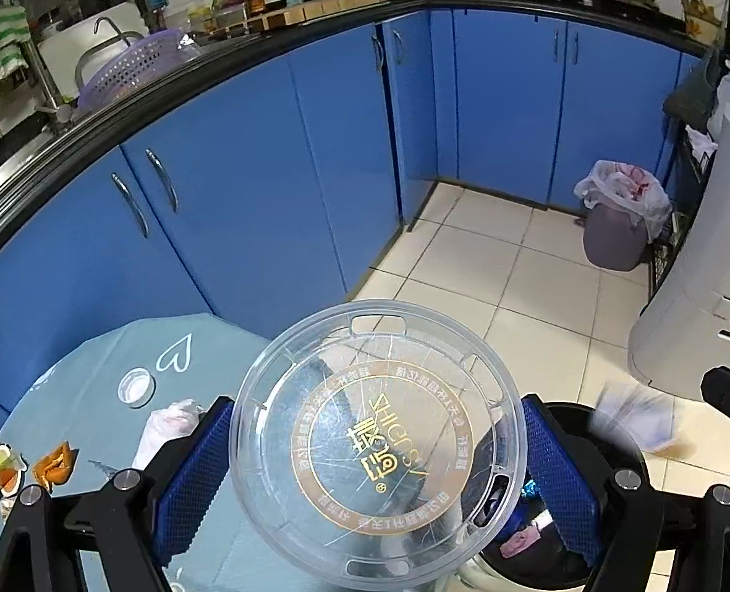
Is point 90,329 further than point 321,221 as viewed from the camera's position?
No

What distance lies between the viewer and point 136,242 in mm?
482

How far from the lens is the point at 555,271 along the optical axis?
112.8 cm

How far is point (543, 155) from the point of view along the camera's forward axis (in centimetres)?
117.4

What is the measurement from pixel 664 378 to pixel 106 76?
4.591ft

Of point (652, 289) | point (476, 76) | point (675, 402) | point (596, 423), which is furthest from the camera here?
point (476, 76)

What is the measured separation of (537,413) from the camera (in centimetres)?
9.9

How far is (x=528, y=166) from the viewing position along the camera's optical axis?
48.87 inches

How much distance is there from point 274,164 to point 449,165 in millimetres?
929

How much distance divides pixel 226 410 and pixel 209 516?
0.635ft

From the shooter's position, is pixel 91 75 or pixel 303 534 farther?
pixel 91 75

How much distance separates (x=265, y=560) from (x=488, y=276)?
1.077 meters

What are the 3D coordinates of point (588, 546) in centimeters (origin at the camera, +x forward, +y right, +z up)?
(5.8, 4.7, -5.3)

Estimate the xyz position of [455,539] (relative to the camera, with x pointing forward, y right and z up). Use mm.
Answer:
(94, 26, -72)

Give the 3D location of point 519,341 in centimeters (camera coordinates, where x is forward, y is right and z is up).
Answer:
(97.7, 42.0, -12.1)

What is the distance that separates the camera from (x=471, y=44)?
101.3 centimetres

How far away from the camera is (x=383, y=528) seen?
0.318 feet

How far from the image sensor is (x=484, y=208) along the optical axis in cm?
137.8

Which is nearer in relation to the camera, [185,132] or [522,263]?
[185,132]

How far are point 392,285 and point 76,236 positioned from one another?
0.911 m

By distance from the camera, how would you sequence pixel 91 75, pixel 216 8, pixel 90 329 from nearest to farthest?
pixel 90 329 → pixel 91 75 → pixel 216 8

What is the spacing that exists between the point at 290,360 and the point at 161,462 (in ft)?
0.180

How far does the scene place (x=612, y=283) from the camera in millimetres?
1061
